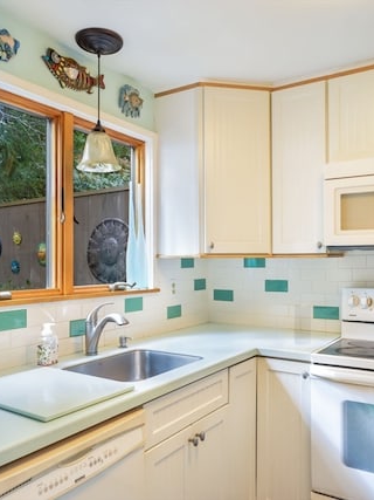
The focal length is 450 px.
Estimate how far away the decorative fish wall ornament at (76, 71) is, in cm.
200.8
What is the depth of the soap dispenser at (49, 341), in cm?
177.9
